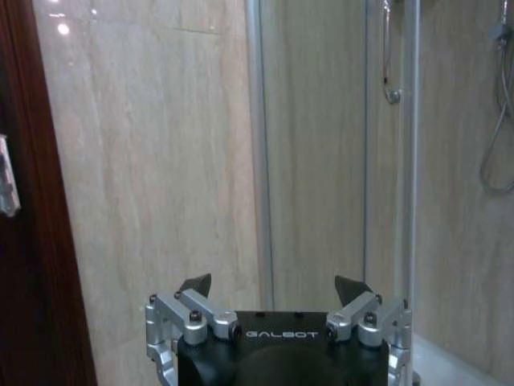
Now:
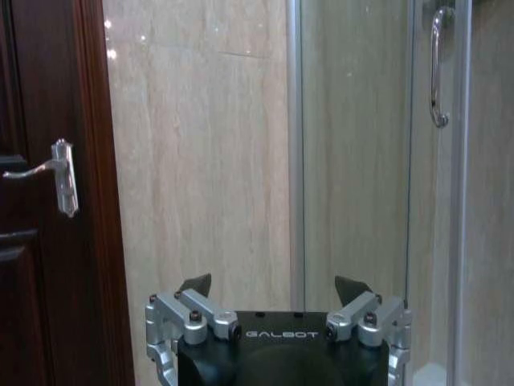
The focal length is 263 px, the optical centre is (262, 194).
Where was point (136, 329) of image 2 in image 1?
[94, 327]
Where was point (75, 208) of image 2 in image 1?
[16, 206]
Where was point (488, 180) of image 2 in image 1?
[444, 152]
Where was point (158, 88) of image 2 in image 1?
[104, 69]
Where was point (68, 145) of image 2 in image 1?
[2, 137]
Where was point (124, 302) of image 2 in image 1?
[79, 301]
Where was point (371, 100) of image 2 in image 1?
[328, 77]
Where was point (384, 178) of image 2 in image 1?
[342, 157]
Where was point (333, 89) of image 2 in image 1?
[293, 67]
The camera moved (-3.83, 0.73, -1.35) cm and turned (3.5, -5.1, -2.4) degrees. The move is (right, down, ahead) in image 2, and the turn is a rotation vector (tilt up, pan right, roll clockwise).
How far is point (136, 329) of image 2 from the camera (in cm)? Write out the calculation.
In image 1: (94, 327)
Lens distortion: small, but non-square pixels can throw off triangulation
Depth: about 65.7 cm
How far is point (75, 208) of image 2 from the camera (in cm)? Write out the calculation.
In image 1: (16, 206)
Lens distortion: small
Corrected for the turn = (16, 206) rotated by (-3.5, 5.1, 2.4) degrees = (55, 212)
Parallax in x = 55 - 75 = -20 px
Pixels from centre = 55 - 262 = -207 px
Depth = (focal length * move right - pixels from centre * move ahead) / parallax = (263 * (-3.83) - (-207) * (-1.35)) / (-20) = (-1007.29 - 279.45) / (-20) = -1286.74 / (-20) = 64.3 cm
